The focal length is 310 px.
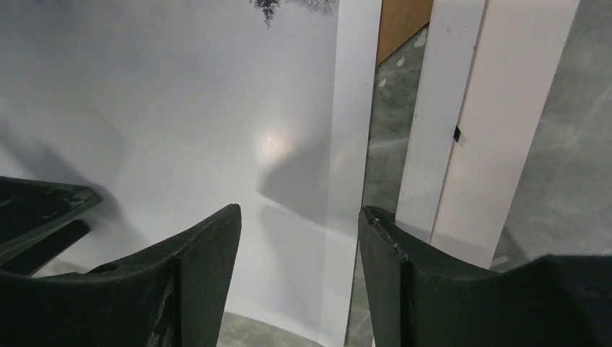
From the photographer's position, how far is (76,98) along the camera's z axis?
0.613 ft

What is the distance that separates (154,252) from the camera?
88 millimetres

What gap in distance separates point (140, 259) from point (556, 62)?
14.6 centimetres

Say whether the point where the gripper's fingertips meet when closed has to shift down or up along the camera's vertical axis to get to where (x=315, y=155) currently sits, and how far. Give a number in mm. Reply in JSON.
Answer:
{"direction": "up", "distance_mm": 26}

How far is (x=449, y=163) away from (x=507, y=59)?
0.043 m

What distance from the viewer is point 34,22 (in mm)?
177

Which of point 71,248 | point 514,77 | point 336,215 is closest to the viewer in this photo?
point 514,77

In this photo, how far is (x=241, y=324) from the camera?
8.29 inches

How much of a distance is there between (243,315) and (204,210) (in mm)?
78

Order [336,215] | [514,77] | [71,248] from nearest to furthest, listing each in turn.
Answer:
[514,77]
[336,215]
[71,248]

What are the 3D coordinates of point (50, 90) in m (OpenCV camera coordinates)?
(-0.161, -0.050, 0.191)

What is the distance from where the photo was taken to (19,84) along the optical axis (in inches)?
7.83

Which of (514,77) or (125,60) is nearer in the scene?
(514,77)

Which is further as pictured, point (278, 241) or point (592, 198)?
point (278, 241)

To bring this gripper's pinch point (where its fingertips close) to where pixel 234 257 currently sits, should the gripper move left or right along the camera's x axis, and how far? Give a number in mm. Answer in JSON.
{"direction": "left", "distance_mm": 28}

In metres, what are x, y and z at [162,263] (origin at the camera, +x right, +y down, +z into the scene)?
(-0.038, 0.023, 0.079)

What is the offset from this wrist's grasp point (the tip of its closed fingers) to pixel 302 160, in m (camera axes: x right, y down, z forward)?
(0.001, -0.024, 0.003)

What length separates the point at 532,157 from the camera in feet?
0.394

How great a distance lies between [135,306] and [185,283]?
0.024 metres

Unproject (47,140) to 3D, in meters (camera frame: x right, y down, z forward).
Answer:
(-0.179, -0.021, 0.209)

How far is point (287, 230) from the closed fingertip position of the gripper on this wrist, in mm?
26

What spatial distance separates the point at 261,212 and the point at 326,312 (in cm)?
7.1

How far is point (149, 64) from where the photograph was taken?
16.1 cm

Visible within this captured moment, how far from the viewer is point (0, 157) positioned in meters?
0.234

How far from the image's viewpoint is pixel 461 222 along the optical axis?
138 millimetres

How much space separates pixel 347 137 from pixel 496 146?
6.0cm
